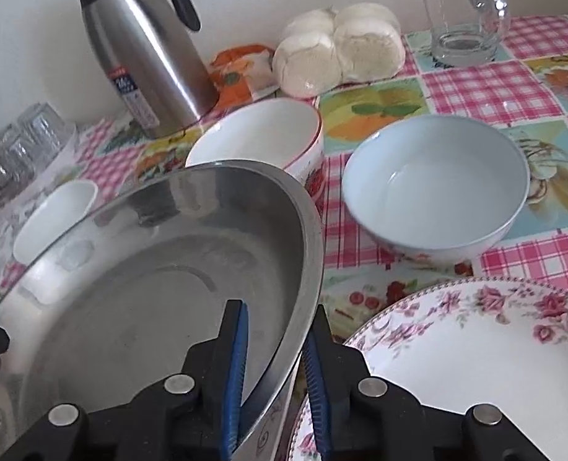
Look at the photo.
Compute the depth of the spot at (x=111, y=335) in camera coordinates.
20.9 centimeters
Which is nearer in depth, the spot at (x=50, y=148) or the spot at (x=479, y=366)?
the spot at (x=479, y=366)
Is the spot at (x=416, y=382) less than 9 centimeters away from where the picture was taken? (Y/N)
N
What's the depth of the spot at (x=236, y=250) in this frame?
20.9 centimeters
How far away from the viewer does the spot at (x=526, y=259) sit?
20.8 centimeters
Now find how far the spot at (x=236, y=250) is from the spot at (x=111, y=335).
9.5 centimeters
At what distance from the camera does the spot at (x=136, y=98) appear?
45.5 centimeters
I'd like to know the distance between the spot at (x=50, y=148) and the spot at (x=136, y=98).
28.1 centimeters
